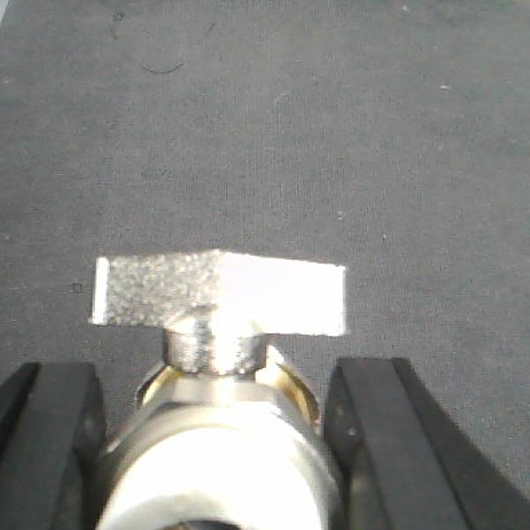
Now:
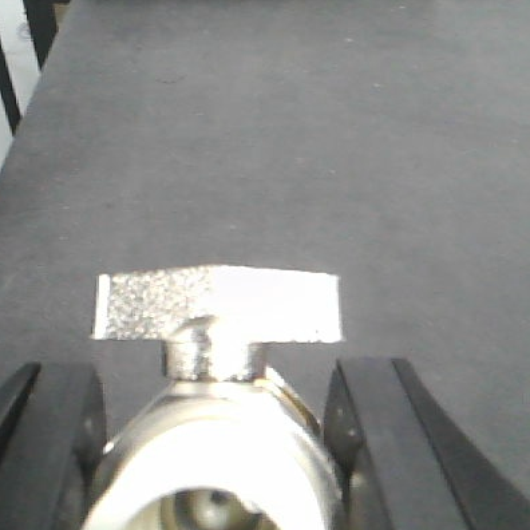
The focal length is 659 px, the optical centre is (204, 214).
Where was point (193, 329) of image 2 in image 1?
moved
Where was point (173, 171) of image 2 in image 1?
[166, 226]
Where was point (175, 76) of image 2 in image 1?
[171, 60]
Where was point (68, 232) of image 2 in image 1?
[18, 334]
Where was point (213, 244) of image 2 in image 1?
hidden
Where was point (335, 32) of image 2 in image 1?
out of view
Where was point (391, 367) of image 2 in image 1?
on the gripper
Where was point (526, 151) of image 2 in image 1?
out of view
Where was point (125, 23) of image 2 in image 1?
out of view
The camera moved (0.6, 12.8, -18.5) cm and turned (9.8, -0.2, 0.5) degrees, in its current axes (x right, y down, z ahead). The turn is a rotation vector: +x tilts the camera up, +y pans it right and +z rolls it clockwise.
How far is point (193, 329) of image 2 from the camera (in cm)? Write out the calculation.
Match in image 1: it moved, so can't triangulate
Estimated depth ≈ 10.8 cm
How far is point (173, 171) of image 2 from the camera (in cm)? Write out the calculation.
Match in image 1: (166, 226)
Lens distortion: small
Corrected for the turn = (166, 226) rotated by (-9.8, 0.2, -0.5) degrees = (168, 341)
Parallax in y = 341 - 171 = 170 px
Pixels from centre = 341 - 214 = 127 px
Depth = (focal length × move down - pixels from centre × move ahead) / parallax = (659 × 12.8 - 127 × (-18.5)) / 170 = (8435.2 - (-2349.5)) / 170 = 10784.7 / 170 = 63.4 cm
